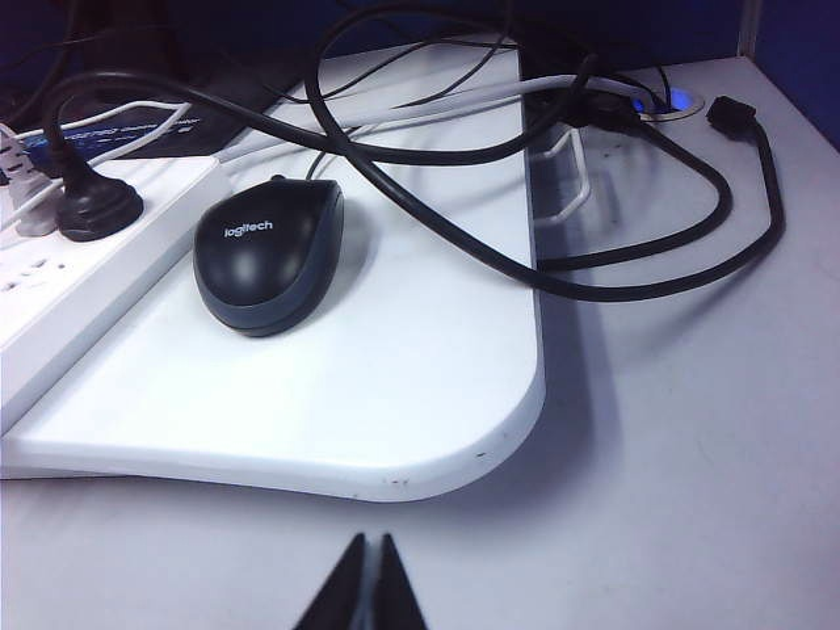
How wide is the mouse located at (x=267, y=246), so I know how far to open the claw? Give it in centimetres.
It's about 5.8 cm across.
